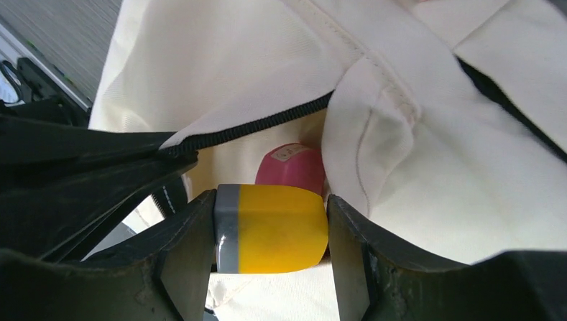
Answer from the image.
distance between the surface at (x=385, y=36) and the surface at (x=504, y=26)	6.2 centimeters.
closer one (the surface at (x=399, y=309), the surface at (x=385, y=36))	The surface at (x=399, y=309).
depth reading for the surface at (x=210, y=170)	22.0 centimeters.
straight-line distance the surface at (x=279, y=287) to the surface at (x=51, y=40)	41.9 centimeters.
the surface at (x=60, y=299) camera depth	4.4 centimeters.
